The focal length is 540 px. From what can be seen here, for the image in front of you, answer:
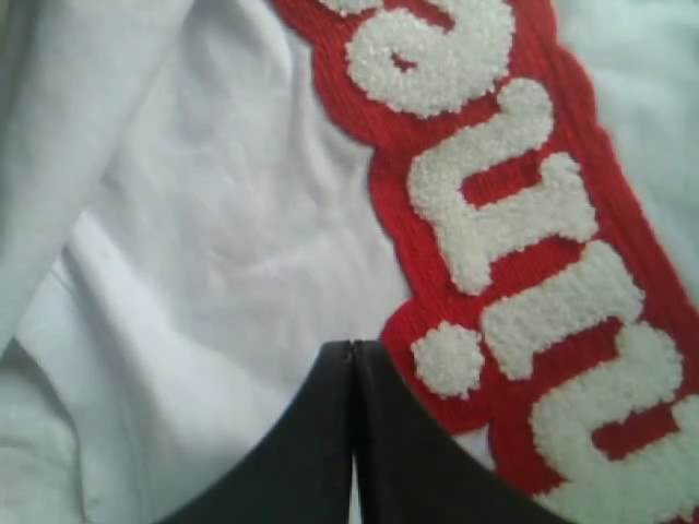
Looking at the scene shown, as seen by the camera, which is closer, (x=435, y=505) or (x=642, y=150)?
(x=435, y=505)

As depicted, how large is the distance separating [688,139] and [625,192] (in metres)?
0.024

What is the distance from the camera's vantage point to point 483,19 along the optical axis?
0.165 m

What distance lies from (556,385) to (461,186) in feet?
0.216

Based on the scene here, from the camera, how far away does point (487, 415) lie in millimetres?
161

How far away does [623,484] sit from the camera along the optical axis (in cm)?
16.0

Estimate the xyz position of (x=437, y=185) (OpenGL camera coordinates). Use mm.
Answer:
(28, 16, -163)

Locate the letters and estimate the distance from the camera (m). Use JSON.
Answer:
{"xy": [502, 218], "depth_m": 0.163}

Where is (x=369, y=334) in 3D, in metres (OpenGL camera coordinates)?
(0.007, -0.029, -0.159)

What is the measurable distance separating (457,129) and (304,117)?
0.047 meters

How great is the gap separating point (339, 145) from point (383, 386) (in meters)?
0.089

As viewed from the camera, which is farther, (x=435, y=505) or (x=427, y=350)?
(x=427, y=350)

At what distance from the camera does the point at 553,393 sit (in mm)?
161

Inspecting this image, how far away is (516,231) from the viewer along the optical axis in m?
0.163

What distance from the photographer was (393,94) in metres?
0.164

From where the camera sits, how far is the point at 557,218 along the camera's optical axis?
0.536 ft

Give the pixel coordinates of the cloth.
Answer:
(218,218)

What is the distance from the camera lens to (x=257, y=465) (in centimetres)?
7.1
